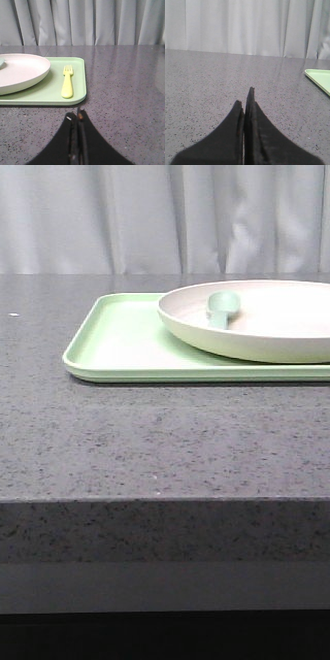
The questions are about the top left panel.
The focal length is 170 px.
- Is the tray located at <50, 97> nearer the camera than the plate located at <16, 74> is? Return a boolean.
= True
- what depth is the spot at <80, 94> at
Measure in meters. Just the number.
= 0.334
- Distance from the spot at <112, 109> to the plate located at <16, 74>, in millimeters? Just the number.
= 271
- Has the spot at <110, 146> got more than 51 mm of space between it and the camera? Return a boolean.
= True
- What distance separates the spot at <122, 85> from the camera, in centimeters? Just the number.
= 37.7
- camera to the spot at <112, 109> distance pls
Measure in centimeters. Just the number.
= 29.3
